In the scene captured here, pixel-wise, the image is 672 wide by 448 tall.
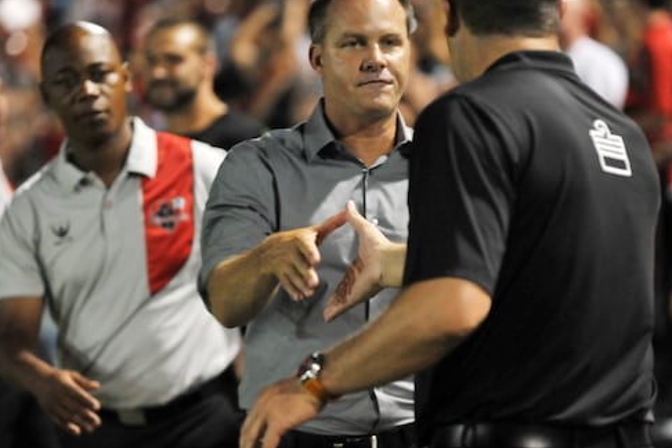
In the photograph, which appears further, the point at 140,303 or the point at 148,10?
the point at 148,10

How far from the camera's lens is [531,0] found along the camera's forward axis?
283 inches

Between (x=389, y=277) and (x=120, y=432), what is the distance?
12.3 ft

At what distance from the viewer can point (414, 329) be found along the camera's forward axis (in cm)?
655

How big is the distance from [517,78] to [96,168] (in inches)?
185

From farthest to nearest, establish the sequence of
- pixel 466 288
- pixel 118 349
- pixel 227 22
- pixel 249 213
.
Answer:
1. pixel 227 22
2. pixel 118 349
3. pixel 249 213
4. pixel 466 288

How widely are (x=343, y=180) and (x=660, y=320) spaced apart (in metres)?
8.80

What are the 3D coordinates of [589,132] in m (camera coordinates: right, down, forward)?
(0.56, -0.20, 7.15)

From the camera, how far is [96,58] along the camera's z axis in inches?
461

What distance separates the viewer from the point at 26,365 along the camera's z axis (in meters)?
11.0

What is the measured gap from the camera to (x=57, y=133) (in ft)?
89.3

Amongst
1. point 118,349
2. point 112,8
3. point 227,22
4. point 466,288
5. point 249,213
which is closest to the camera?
point 466,288

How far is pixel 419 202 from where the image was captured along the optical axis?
685cm

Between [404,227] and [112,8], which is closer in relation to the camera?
[404,227]

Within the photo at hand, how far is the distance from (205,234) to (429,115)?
2.34m

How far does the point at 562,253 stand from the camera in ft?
22.9

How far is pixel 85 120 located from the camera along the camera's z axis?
11560 millimetres

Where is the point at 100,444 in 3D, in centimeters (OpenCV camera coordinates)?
(-83, 78, 1132)

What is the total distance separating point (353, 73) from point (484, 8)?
2.31m

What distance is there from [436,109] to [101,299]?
15.1 ft

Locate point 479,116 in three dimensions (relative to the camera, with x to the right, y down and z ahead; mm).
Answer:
(303, -227, 6799)

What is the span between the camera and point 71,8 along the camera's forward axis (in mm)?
34930

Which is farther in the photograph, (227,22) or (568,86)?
(227,22)
